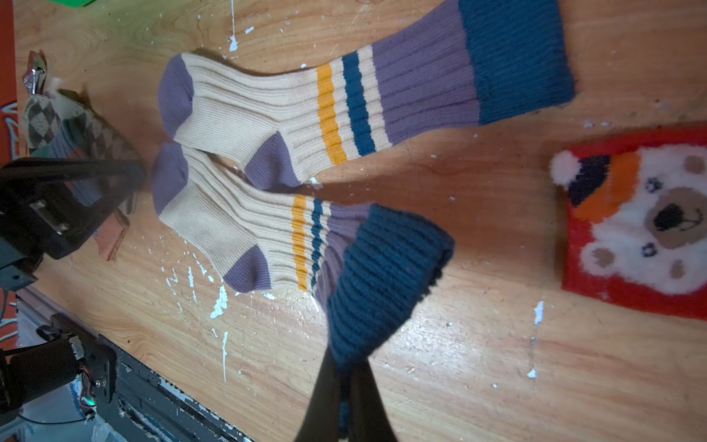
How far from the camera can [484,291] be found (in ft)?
0.491

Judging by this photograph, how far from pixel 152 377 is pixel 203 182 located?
26.1 cm

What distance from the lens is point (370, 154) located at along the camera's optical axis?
17.8cm

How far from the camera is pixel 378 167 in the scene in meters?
0.176

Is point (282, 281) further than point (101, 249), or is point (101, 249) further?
point (101, 249)

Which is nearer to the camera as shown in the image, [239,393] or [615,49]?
[615,49]

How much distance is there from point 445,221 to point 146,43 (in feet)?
1.210

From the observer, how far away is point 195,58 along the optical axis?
0.753 feet

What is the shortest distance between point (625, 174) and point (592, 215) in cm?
2.0

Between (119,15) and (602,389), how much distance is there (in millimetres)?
546

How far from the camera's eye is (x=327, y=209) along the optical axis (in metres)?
0.189

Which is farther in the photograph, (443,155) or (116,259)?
(116,259)

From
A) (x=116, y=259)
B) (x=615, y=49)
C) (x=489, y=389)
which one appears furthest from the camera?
(x=116, y=259)

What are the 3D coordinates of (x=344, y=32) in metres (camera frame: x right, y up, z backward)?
(-0.002, 0.125, -0.181)

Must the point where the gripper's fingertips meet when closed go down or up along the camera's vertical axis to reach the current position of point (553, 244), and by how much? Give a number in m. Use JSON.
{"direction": "up", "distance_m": 0.036}

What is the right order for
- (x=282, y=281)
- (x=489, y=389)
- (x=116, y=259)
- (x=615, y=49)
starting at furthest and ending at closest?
(x=116, y=259) > (x=282, y=281) > (x=489, y=389) > (x=615, y=49)

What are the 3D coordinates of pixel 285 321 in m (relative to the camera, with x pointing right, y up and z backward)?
(-0.053, -0.085, -0.216)

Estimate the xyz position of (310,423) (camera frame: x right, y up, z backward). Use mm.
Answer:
(-9, -48, -61)

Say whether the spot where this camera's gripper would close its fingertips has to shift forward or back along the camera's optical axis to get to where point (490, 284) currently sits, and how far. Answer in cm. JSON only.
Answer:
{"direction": "forward", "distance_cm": 5.3}

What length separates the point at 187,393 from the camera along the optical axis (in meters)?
0.282

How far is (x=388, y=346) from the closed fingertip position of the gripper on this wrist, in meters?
0.094

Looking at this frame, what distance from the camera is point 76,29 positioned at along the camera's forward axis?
352mm

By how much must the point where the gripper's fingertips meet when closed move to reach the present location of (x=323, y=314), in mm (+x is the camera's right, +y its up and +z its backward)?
(-19, -23, -104)

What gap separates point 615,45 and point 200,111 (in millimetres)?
291

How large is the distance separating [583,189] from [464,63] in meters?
0.088

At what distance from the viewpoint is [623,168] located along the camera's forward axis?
0.369 ft

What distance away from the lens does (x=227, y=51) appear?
230 mm
